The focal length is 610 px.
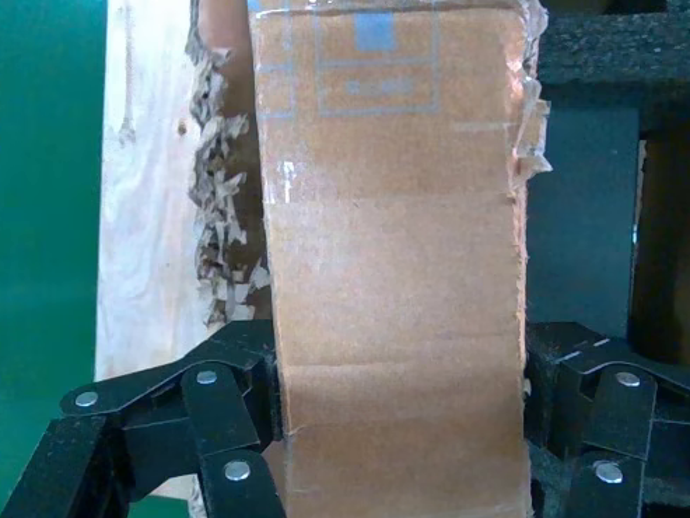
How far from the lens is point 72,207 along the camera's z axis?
0.46 m

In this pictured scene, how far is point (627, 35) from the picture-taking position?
15.70 inches

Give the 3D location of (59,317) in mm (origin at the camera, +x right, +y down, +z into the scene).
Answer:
(-221, 45, 471)

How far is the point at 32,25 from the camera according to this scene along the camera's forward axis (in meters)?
0.45

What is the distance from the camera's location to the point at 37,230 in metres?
0.47

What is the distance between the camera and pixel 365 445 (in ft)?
0.44

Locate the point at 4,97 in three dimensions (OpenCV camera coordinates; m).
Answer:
(-0.259, -0.123, 0.468)

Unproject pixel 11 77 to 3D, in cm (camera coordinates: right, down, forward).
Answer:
(-25.2, -13.7, 46.5)

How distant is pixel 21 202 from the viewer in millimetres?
472

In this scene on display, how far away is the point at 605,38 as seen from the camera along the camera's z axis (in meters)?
0.40

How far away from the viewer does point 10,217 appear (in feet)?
1.55

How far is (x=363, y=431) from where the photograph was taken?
0.13 meters
